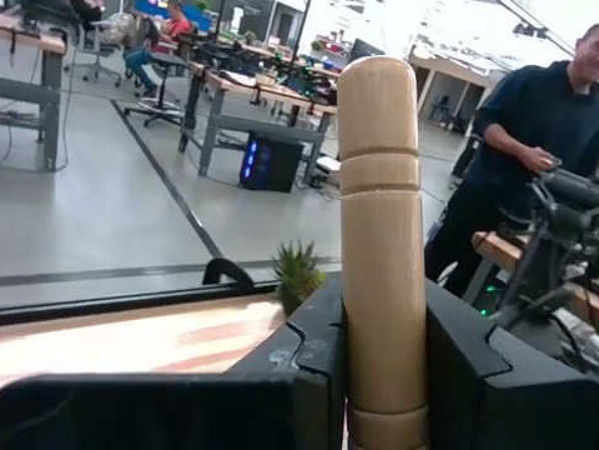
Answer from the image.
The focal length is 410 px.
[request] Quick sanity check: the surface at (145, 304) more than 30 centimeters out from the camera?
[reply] yep
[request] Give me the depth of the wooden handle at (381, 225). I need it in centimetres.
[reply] 8 centimeters
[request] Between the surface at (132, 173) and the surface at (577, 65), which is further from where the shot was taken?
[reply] the surface at (132, 173)
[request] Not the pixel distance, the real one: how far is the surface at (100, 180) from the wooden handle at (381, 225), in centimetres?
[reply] 322 centimeters
